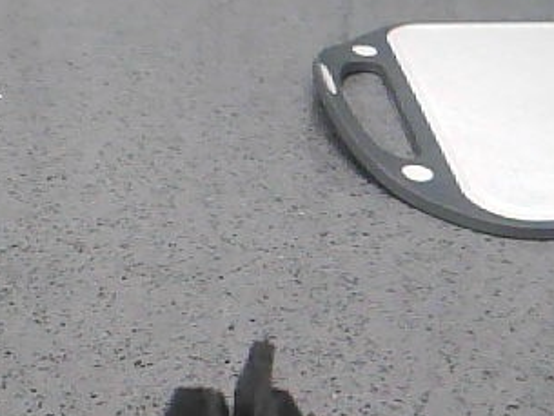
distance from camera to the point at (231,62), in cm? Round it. Its depth is about 57 centimetres.
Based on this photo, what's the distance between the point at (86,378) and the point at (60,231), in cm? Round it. It's about 10 centimetres.
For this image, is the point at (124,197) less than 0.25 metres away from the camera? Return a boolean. false
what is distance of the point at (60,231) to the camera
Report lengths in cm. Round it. It's roughly 40 centimetres from the lens.
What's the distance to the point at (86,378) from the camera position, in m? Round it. Close to 0.32 metres.
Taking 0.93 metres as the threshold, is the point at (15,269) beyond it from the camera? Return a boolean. false
